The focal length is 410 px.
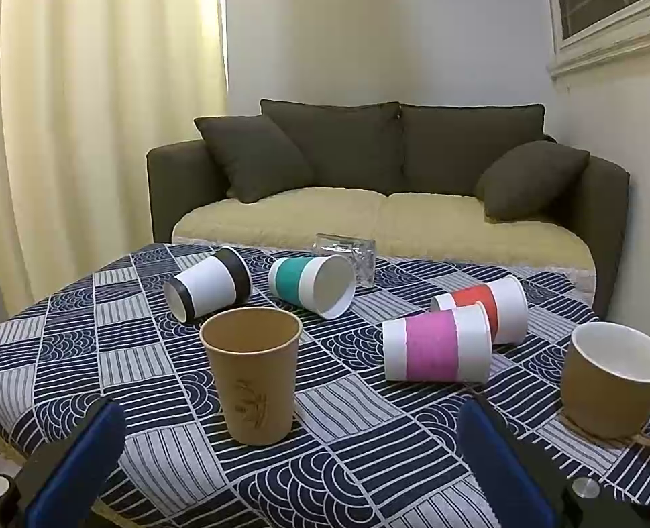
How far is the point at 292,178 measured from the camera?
137.6 centimetres

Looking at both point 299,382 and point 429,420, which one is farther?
point 299,382

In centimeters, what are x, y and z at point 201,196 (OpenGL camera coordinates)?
(-37.9, 21.4, -123.0)

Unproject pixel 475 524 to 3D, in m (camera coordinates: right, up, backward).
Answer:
(0.100, -0.162, -0.212)

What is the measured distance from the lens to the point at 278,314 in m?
0.303

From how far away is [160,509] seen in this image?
0.856ft

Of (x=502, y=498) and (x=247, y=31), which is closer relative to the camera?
(x=502, y=498)

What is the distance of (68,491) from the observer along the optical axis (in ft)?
0.223

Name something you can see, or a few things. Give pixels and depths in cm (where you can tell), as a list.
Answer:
- clear glass (345, 257)
- brown paper cup (253, 373): 25.3 cm
- brown mug (614, 380): 23.9 cm

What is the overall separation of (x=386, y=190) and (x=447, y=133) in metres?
0.309

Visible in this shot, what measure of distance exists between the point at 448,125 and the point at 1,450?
1.501 meters

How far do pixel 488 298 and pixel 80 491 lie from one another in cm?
39.2

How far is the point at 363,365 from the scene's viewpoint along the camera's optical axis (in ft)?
1.280

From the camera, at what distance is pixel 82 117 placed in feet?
3.430

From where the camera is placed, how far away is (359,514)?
22.9 centimetres

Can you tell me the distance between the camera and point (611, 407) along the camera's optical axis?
24.5 centimetres

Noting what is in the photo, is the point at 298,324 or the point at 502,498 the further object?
the point at 298,324

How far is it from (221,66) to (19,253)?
4.243ft
